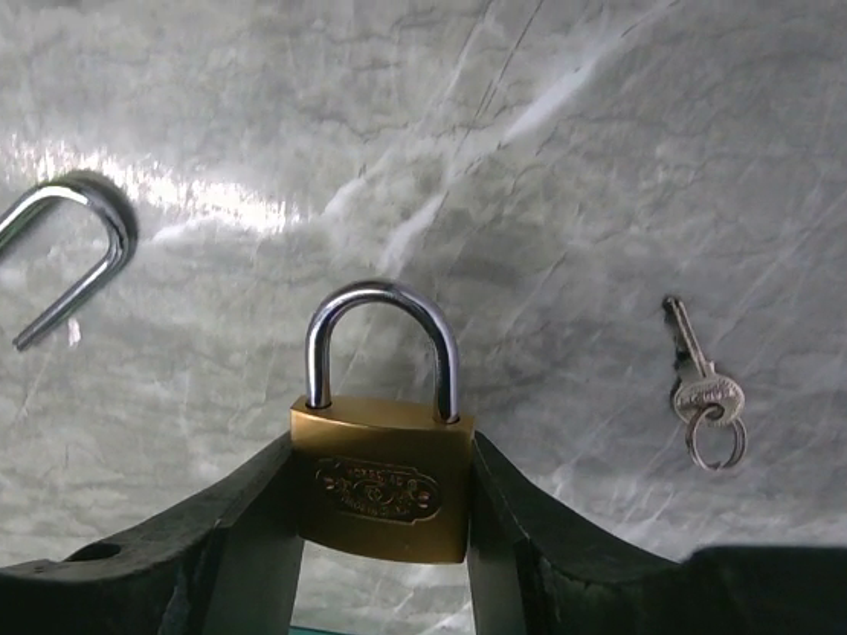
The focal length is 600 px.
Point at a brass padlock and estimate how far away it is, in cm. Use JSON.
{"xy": [382, 461], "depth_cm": 11.9}
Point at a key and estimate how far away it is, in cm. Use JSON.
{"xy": [704, 388], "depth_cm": 13.7}
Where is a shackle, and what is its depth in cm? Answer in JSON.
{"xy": [368, 290], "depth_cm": 11.2}
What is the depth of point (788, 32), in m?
0.100
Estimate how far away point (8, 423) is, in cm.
17.6
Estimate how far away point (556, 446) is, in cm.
15.2
